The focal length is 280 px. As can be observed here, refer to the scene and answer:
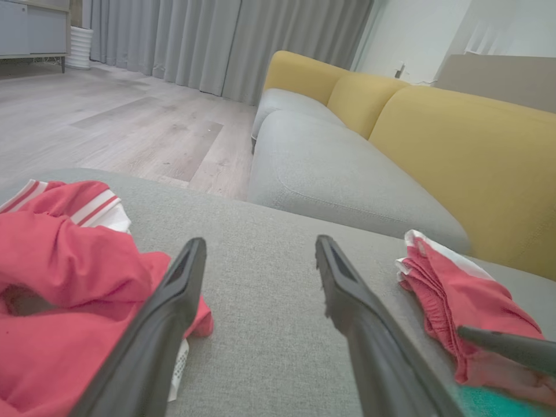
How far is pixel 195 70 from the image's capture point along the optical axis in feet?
11.332

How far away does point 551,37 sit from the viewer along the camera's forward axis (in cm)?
132.2

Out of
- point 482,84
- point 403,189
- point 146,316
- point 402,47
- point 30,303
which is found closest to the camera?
point 146,316

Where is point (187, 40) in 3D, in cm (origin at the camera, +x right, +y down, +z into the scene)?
(-105.7, -197.3, 330.2)

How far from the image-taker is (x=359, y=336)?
0.069 meters

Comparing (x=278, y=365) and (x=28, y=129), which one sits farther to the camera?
(x=28, y=129)

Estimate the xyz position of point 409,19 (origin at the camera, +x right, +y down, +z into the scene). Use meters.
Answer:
(1.032, -1.488, 2.307)

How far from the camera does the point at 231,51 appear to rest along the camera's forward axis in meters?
3.390

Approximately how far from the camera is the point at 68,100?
1.765 meters

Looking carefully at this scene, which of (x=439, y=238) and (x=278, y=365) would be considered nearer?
(x=278, y=365)

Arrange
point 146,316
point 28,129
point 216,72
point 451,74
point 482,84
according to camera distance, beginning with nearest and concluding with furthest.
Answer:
point 146,316 < point 28,129 < point 482,84 < point 451,74 < point 216,72

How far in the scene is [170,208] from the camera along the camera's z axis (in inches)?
14.51

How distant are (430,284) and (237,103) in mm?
3474

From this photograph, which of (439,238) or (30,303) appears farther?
(439,238)

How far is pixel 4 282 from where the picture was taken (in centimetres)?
15.7

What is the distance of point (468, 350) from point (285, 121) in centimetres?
116.5

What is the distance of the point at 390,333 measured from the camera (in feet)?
0.215

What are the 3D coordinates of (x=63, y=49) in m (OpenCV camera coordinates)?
(-1.817, -1.357, 2.267)

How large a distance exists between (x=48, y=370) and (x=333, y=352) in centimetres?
20.1

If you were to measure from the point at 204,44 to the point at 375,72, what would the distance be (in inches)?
78.69

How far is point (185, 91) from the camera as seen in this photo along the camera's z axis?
316.4 centimetres

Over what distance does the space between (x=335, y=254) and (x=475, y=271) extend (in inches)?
13.21

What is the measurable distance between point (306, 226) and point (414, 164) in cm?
91.3
